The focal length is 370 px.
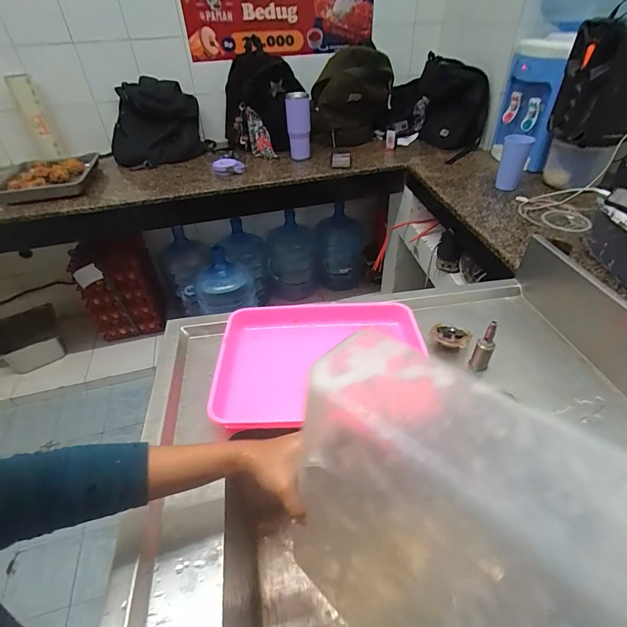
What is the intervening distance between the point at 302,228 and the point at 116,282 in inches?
36.54

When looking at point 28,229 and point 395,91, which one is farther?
point 395,91

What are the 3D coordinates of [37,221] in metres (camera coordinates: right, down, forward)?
(-0.873, -0.291, 1.163)

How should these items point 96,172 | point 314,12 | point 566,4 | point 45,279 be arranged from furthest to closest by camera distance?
point 45,279, point 314,12, point 96,172, point 566,4

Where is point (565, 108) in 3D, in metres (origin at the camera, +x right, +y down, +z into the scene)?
(0.695, -0.565, 1.012)

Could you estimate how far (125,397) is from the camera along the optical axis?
165.3 cm

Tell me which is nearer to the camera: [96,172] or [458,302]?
[458,302]

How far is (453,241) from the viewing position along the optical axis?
1167 mm

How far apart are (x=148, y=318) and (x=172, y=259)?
325mm

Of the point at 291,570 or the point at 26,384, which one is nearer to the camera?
the point at 291,570

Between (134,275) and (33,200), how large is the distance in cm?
51.2

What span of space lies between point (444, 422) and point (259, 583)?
585mm

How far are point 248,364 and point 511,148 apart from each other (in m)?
1.031

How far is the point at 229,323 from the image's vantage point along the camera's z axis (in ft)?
2.283

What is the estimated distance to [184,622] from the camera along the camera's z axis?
0.378 meters

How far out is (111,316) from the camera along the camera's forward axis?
1.754 metres

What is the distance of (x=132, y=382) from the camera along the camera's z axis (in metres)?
1.693

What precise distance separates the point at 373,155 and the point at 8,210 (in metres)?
1.311

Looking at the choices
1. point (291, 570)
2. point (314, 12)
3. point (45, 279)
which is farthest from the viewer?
point (45, 279)

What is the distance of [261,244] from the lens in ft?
6.206

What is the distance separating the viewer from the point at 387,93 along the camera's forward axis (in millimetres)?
1489

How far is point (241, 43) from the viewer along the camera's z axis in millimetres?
1545

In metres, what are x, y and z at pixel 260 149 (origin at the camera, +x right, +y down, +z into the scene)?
(-0.216, -0.669, 1.497)
